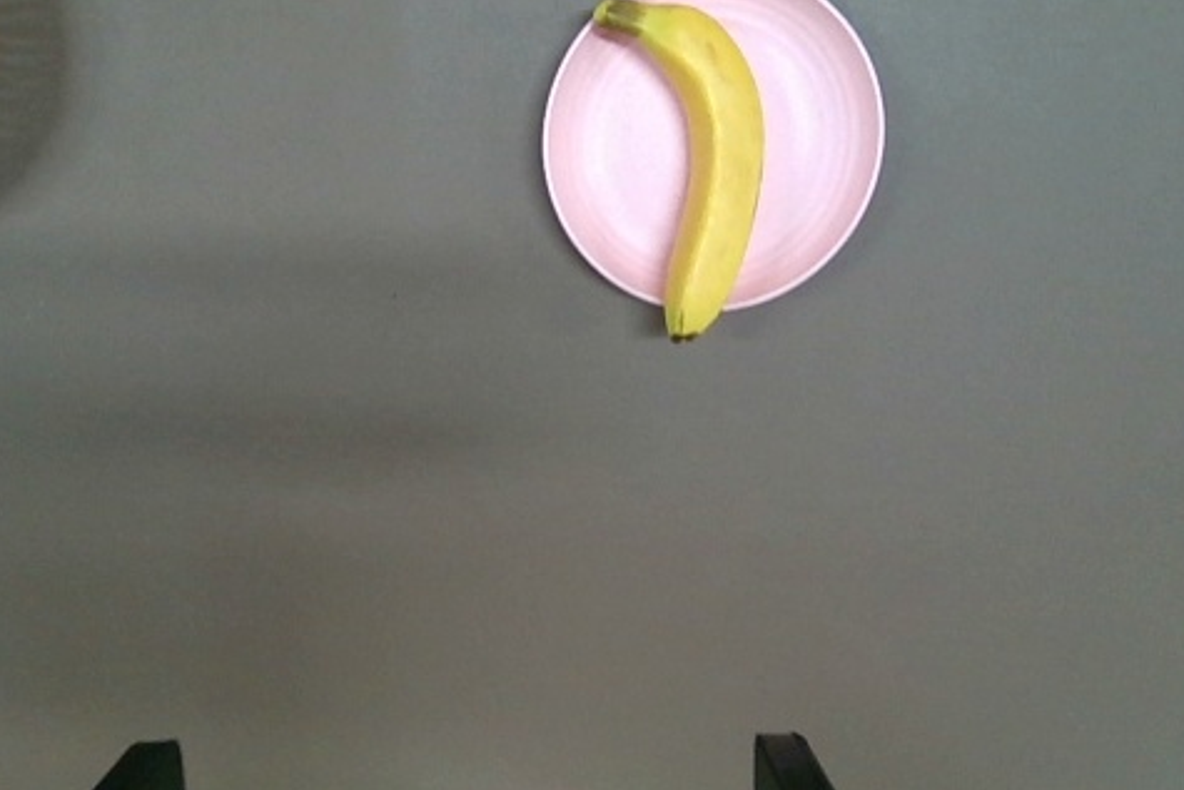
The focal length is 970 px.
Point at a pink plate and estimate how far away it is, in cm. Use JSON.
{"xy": [831, 108], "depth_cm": 56.7}
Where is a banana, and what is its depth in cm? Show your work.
Location: (724, 160)
Opposite edges: (663, 3), (732, 291)
Size in the image = √((732 − 663)² + (291 − 3)²) = 296 px
True size ≈ 16.6 cm
Depth = focal length × true size / size in the image = 970 × 16.6 / 296 = 54.4 cm
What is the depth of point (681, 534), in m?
0.648
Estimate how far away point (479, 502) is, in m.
0.648
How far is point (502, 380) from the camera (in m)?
0.627
